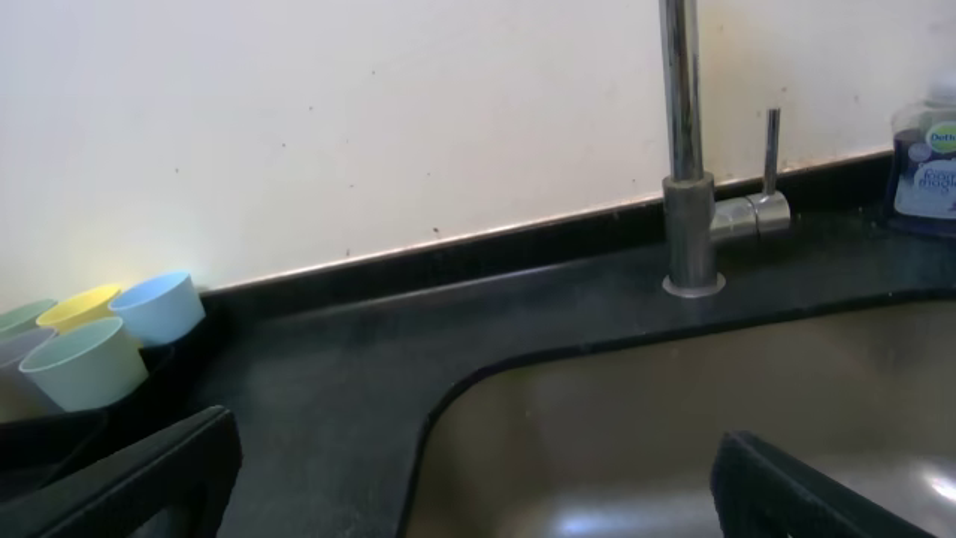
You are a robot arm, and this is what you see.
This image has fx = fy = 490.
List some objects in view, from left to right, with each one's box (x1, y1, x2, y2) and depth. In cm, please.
black tray: [0, 303, 230, 502], 39.6 cm
light green cup: [19, 317, 148, 411], 38.8 cm
yellow cup: [36, 285, 121, 335], 50.7 cm
blue cup: [109, 272, 205, 347], 46.2 cm
metal sink: [406, 302, 956, 538], 40.0 cm
chrome faucet: [660, 0, 790, 297], 36.6 cm
hand soap bottle: [884, 72, 956, 238], 38.6 cm

